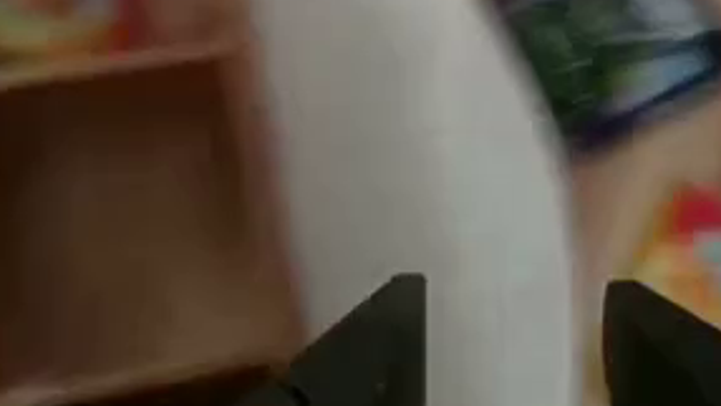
Distance between pixel (523,261) and pixel (664,16) please
(A) 6 centimeters
(B) 30 centimeters
(C) 18 centimeters
(D) 10 centimeters
(D)
If I drew a straight line from pixel (354,109) to pixel (631,253), how long would it be?
(A) 6 centimeters
(B) 10 centimeters
(B)
If I'm looking through this camera, how far away is pixel (631,253)?
(A) 66 centimeters
(B) 107 centimeters
(C) 41 centimeters
(D) 25 centimeters
(D)
Which is the closer of the two, pixel (669,382) or pixel (132,142)?
(A) pixel (132,142)
(B) pixel (669,382)
(B)
Distance of pixel (523,261) from the lens?
(A) 25 centimeters
(B) 41 centimeters
(A)
Quick check: how far is pixel (132,142) from pixel (669,382)?
(A) 19 centimeters
(B) 5 centimeters
(C) 10 centimeters
(A)
In this photo, does pixel (664,16) lie less than 41 centimeters from the point the shot was taken from?
(A) Yes
(B) No
(A)
